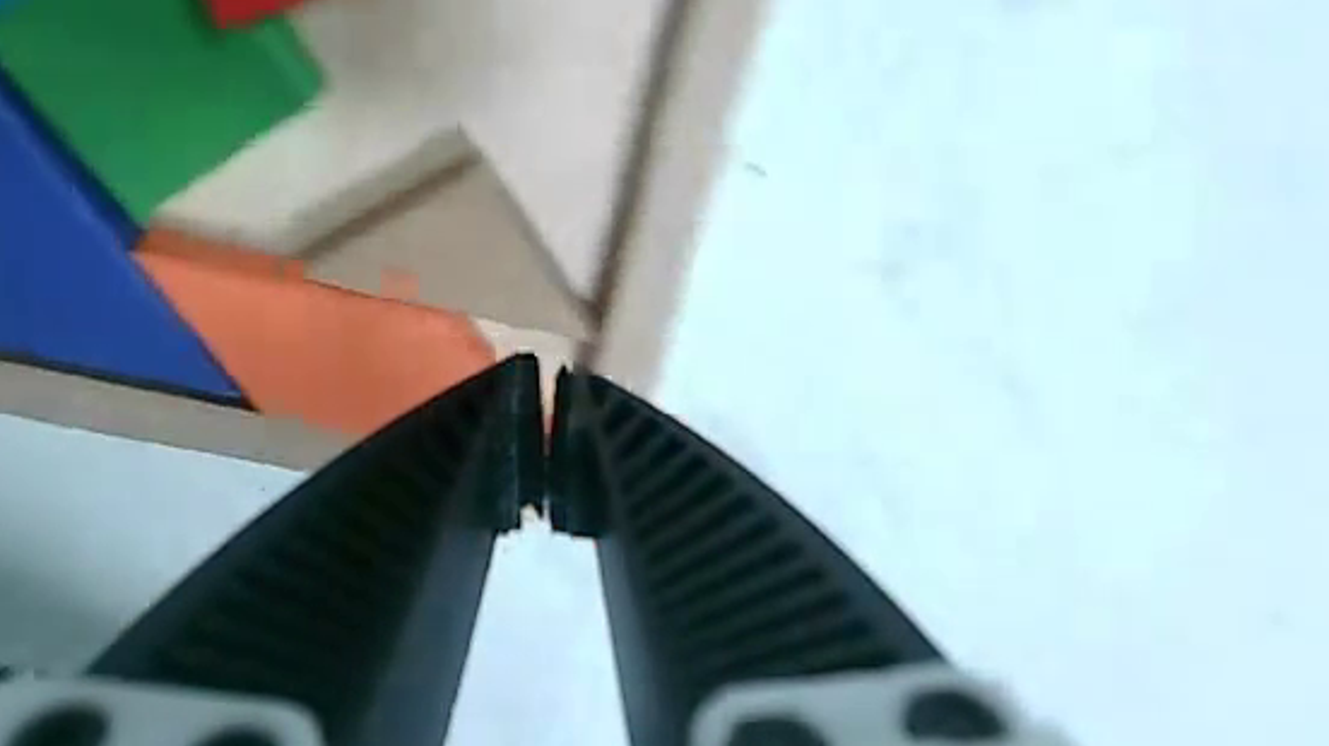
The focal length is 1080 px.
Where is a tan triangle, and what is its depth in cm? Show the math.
Pixel: (453, 244)
Edges: (445, 306), (479, 155)
Size in pixels = √((479 − 445)² + (306 − 155)²) = 155 px
Physical size ≈ 2.5 cm
Depth = focal length × physical size ÷ size in pixels = 1080 × 2.5 ÷ 155 = 17.4 cm
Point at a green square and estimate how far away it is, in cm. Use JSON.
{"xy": [152, 95], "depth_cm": 14.9}
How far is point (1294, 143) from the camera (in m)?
0.16
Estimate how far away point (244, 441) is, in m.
0.18
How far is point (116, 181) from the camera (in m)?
0.15
